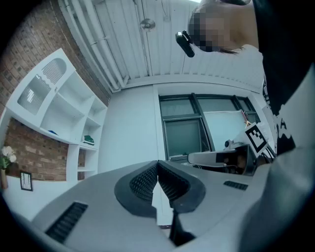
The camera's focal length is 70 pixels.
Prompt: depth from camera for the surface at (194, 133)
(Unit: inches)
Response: 58.6

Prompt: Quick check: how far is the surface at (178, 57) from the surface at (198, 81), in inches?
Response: 29.2

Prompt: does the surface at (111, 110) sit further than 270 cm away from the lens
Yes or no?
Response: no

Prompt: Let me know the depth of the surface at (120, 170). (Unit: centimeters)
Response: 7.2

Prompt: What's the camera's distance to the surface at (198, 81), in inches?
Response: 60.0

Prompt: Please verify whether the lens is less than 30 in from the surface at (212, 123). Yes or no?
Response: no

